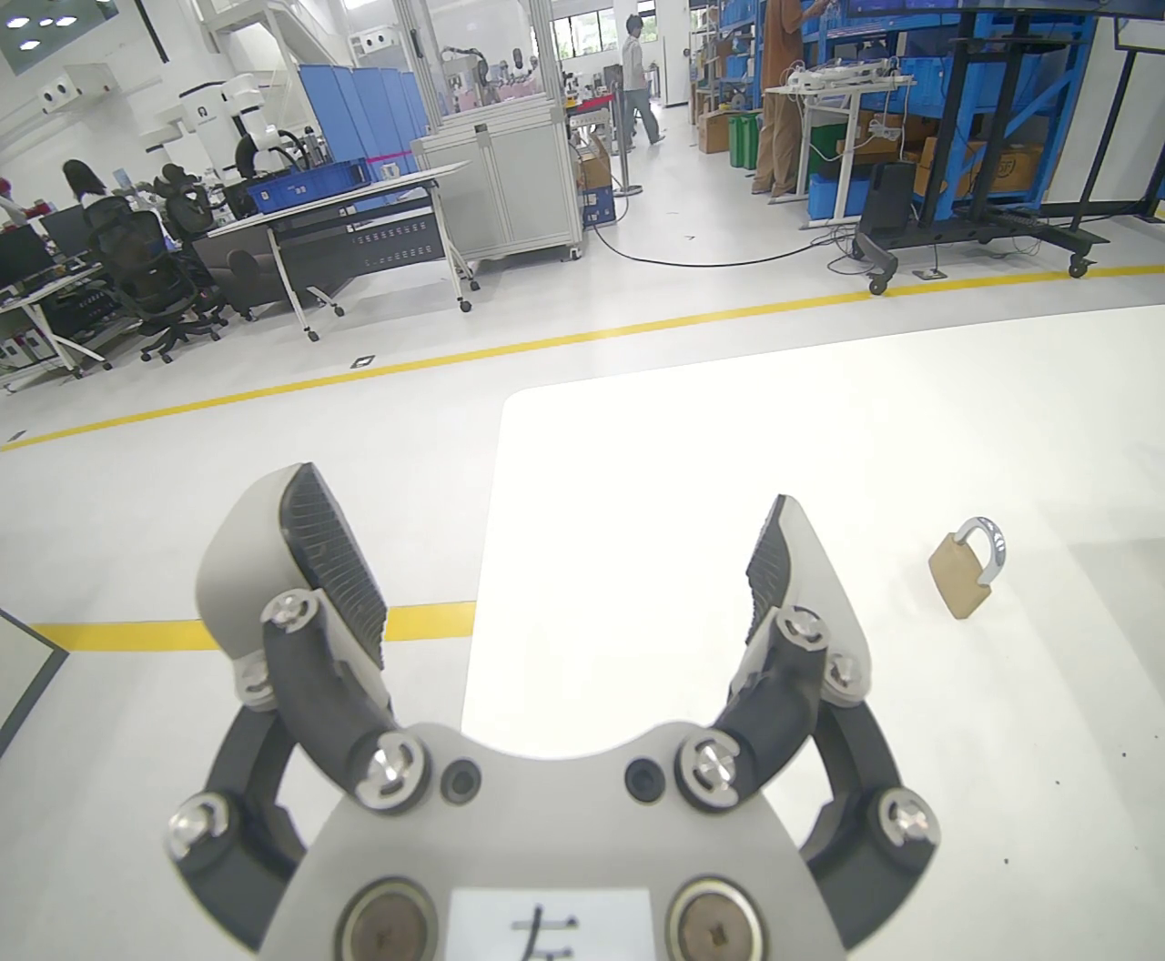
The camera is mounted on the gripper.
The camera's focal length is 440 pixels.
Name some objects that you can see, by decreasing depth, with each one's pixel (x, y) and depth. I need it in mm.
- cardboard box: [713, 126]; 4918 mm
- blue plastic bin: [735, 65]; 4909 mm
- green bin: [737, 144]; 4278 mm
- cardboard box: [594, 172]; 3282 mm
- black office chair: [150, 282]; 3137 mm
- blue plastic bin: [822, 191]; 2667 mm
- white folding table: [845, 101]; 2396 mm
- blue plastic bin: [288, 190]; 2292 mm
- blue plastic bin: [931, 75]; 2096 mm
- black rolling stand: [981, 221]; 1990 mm
- brass padlock: [963, 584]; 256 mm

